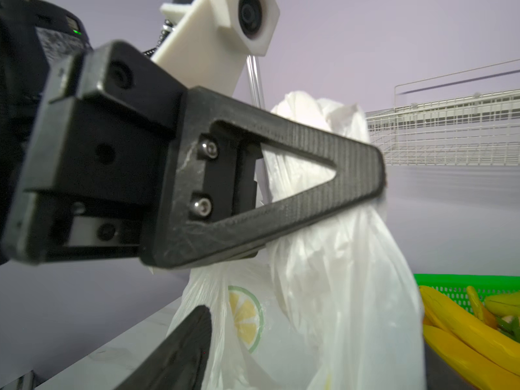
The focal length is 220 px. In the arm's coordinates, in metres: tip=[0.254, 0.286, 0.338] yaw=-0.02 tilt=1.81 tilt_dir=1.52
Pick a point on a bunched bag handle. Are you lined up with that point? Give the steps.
Bunched bag handle: pixel (300, 109)
Going straight down, the gripper lands at: (286, 313)
Error right in the picture ≈ 0.018 m
Error up in the picture ≈ 0.013 m
Picture right, in the arm's axes = (cos(yaw), sin(yaw)) = (cos(-0.02), sin(-0.02)) = (1.000, -0.020)
Picture up, in the arm's axes = (-sin(yaw), cos(yaw)) = (0.020, 1.000)
Move = error right × picture right + error up × picture up = 0.018 × (1.000, -0.020) + 0.013 × (0.020, 1.000) = (0.018, 0.013) m
New position = tip + move = (0.254, 0.286) + (0.018, 0.013) = (0.272, 0.299) m
Distance to move = √(0.018² + 0.013²) = 0.022 m
Lined up (within 0.02 m)? 0.022 ≥ 0.02, so no
